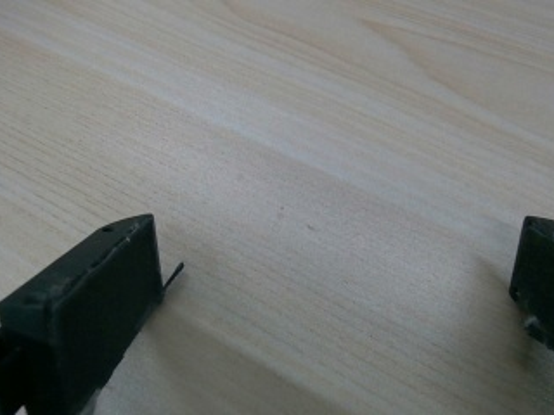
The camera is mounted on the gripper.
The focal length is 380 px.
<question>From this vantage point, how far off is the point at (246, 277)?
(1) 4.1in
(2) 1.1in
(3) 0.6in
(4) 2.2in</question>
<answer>(1) 4.1in</answer>
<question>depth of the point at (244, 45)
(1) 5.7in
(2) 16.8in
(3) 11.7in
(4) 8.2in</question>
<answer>(1) 5.7in</answer>
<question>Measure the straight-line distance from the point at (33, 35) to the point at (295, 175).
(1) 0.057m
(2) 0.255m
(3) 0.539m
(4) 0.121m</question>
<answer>(4) 0.121m</answer>
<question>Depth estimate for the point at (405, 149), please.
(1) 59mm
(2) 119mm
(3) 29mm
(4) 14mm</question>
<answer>(2) 119mm</answer>
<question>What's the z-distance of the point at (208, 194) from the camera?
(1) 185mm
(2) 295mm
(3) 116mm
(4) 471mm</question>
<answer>(3) 116mm</answer>
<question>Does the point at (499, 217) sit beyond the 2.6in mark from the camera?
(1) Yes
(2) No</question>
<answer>(1) Yes</answer>
